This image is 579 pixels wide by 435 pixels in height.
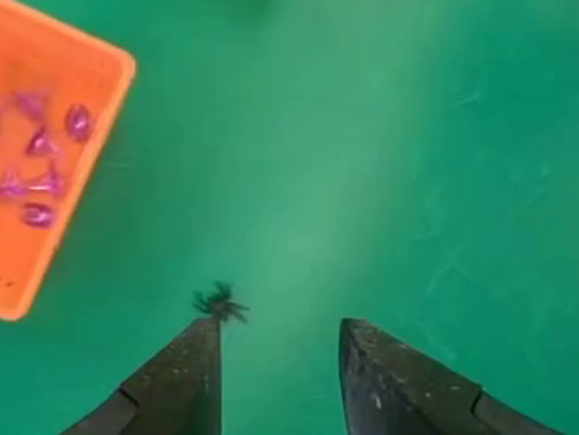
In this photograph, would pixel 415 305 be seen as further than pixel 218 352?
Yes

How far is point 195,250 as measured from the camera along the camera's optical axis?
35.8 centimetres

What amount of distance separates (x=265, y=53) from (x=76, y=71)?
121mm

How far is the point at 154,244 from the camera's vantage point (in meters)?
0.352

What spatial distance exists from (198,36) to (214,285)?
0.160m

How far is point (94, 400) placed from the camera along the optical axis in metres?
0.337

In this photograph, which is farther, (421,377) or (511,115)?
(511,115)

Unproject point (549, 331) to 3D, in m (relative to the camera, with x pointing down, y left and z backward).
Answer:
(0.080, -0.179, -0.412)

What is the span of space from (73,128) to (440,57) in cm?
24.9

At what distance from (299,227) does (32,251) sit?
0.167 m

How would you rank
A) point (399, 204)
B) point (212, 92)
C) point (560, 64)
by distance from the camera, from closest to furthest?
1. point (212, 92)
2. point (399, 204)
3. point (560, 64)

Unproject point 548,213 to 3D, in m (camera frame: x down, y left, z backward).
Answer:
(-0.002, -0.178, -0.418)

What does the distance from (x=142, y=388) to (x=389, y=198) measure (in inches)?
13.04

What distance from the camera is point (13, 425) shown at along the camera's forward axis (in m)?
0.324

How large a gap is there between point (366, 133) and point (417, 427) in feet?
1.083

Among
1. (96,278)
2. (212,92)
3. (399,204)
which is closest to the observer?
(96,278)

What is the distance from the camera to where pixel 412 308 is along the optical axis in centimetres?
38.9

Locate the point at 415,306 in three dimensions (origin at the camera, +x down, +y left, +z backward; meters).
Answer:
(0.060, -0.083, -0.390)

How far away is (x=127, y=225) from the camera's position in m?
0.349

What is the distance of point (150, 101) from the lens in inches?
14.11

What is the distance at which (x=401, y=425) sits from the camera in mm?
77

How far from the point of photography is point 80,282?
0.340 metres
